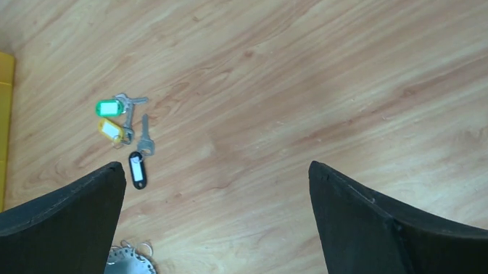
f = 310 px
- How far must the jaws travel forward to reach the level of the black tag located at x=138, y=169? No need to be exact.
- ~130 millimetres
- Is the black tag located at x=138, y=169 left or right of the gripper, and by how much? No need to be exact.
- Left by 93 millimetres
